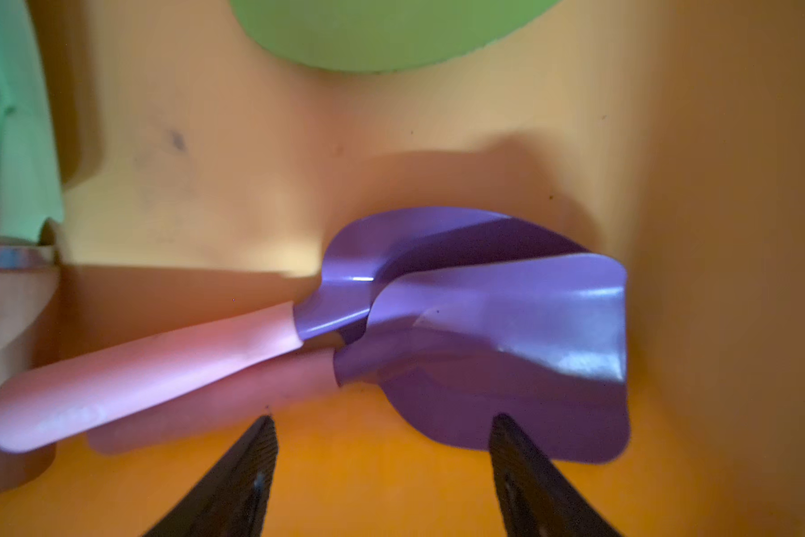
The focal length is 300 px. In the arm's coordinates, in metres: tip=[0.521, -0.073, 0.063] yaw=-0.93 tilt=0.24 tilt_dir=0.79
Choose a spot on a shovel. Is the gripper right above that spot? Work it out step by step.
Shovel: at (487, 340)
Going straight down, the gripper lands at: (382, 381)
Error right in the image ≈ 0.037 m
Error up in the image ≈ 0.021 m
Image right, in the arm's axes = (cos(yaw), sin(yaw)) = (cos(-0.93), sin(-0.93)) = (0.598, -0.802)
Image up, in the arm's axes = (-sin(yaw), cos(yaw)) = (0.802, 0.598)
Move = error right × image right + error up × image up = 0.037 × (0.598, -0.802) + 0.021 × (0.802, 0.598) = (0.039, -0.017) m
New position = tip + move = (0.521, -0.073) + (0.039, -0.017) = (0.560, -0.090) m
Distance to move = √(0.039² + (-0.017)²) = 0.043 m
Lined up (within 0.02 m)? 0.043 ≥ 0.02, so no
